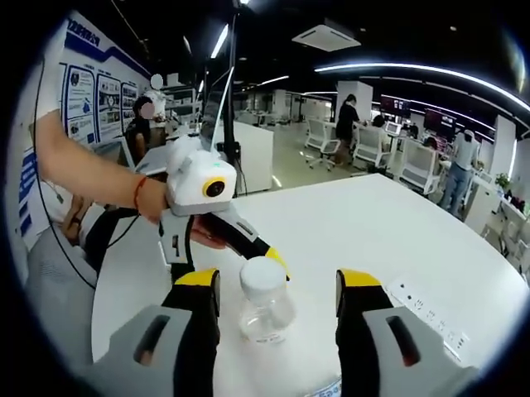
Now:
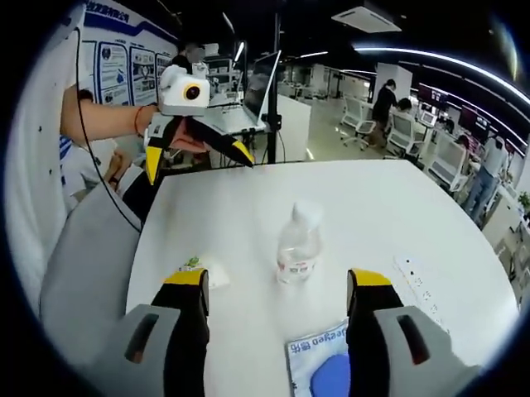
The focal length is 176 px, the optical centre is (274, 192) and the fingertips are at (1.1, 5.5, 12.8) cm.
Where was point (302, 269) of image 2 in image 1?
[273, 338]
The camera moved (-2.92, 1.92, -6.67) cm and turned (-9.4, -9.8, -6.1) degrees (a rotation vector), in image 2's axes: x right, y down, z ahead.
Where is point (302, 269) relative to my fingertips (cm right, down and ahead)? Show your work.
In image 1: (273, 338)
Lens distortion: too large to triangulate
Depth ≈ 21.2 cm
Right of the camera ≈ 3.6 cm
Down from the camera ≈ 10.1 cm
Offset = (right, down, depth) - fingertips = (3.6, 10.1, 21.2) - (1.1, 5.5, 12.8) = (2.5, 4.6, 8.4) cm
Between the fingers? no
